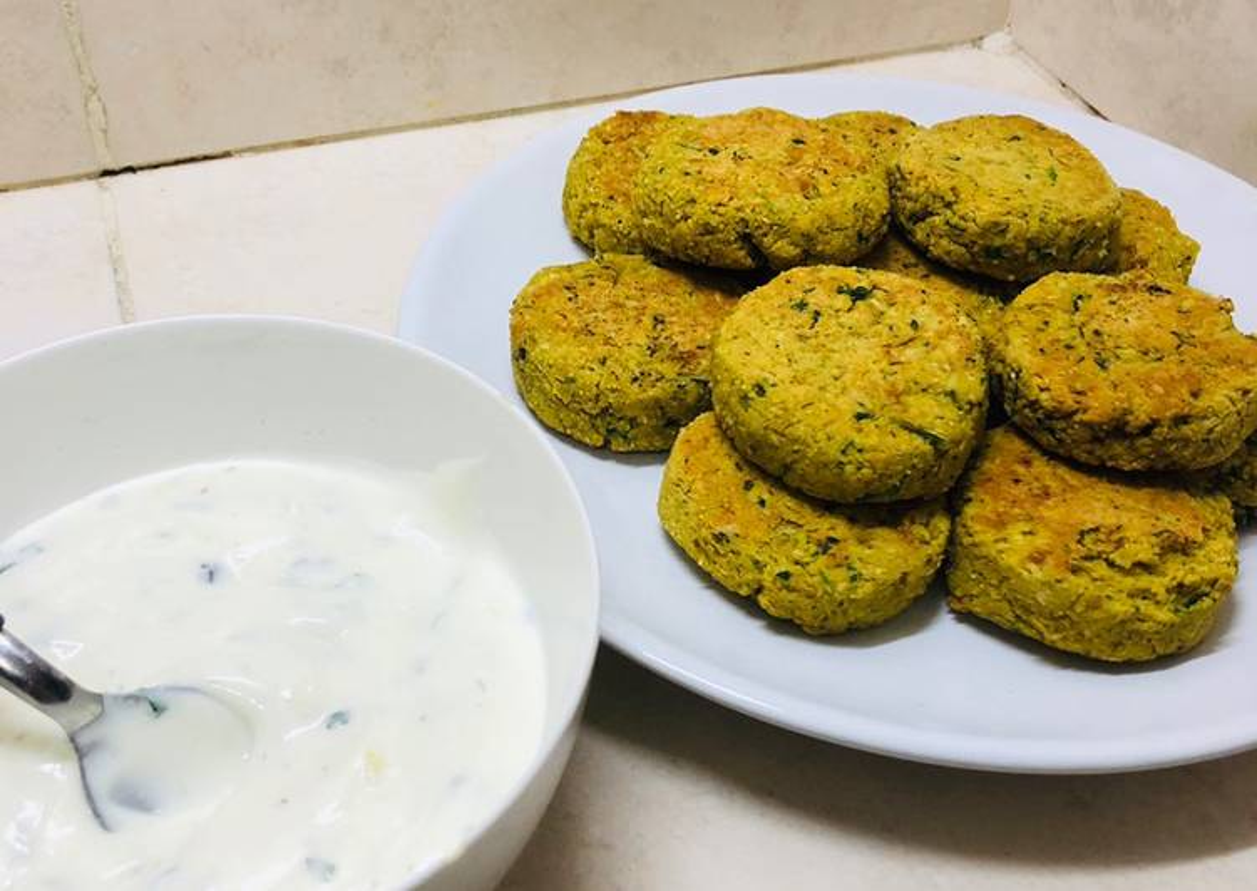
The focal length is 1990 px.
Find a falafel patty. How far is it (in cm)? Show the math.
Position in the image: (797, 538)
Opposite edges: (663, 488), (924, 588)
Size in the image = √((924 − 663)² + (588 − 488)²) = 280 px
Real size ≈ 5.7 cm
Distance from the camera = focal length × real size / size in the image = 1990 × 5.7 / 280 = 40.5 cm
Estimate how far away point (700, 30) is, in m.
0.587
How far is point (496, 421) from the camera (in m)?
0.390
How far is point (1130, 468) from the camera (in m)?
0.407
